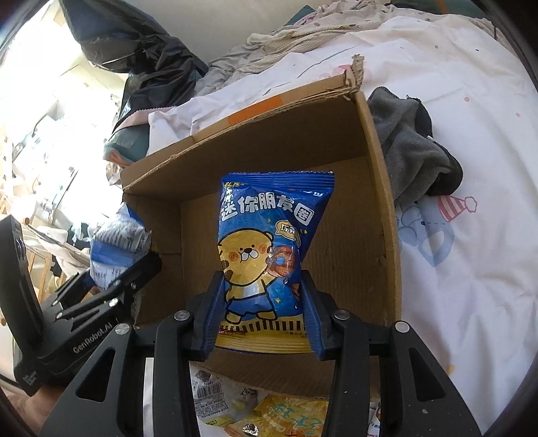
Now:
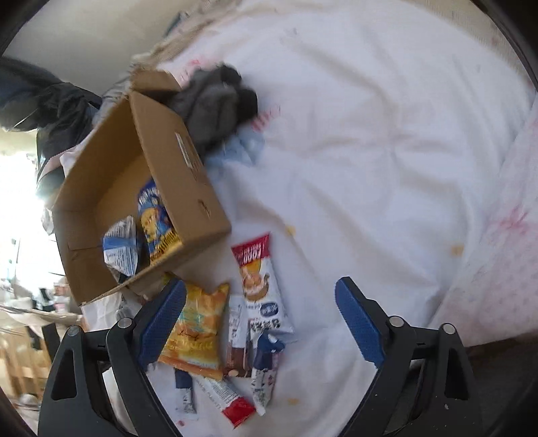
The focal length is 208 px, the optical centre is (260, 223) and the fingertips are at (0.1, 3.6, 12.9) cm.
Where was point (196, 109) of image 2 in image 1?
[392, 152]
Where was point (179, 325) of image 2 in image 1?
[292, 428]
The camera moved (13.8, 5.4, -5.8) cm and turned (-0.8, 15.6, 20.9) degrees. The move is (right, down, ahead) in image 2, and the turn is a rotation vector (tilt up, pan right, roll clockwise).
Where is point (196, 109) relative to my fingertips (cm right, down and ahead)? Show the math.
In image 1: (392, 152)
Lens distortion: too large to triangulate
Depth ≈ 24.9 cm
Right of the camera ≈ -9.0 cm
Down from the camera ≈ -16.0 cm
From the fingertips = (right, down, depth) - fingertips = (-9.0, -16.0, 24.9) - (0.1, 3.6, 12.9) = (-9.1, -19.6, 12.0) cm
Between the fingers? no
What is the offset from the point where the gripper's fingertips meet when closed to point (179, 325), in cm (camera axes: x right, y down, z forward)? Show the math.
In image 1: (292, 428)
Lens distortion: too large to triangulate
Depth ≈ 17.8 cm
Right of the camera ≈ -8.1 cm
Down from the camera ≈ 10.1 cm
From the fingertips = (right, down, depth) - fingertips = (-8.1, 10.1, 17.8) - (0.1, 3.6, 12.9) = (-8.2, 6.5, 4.9) cm
Between the fingers? no
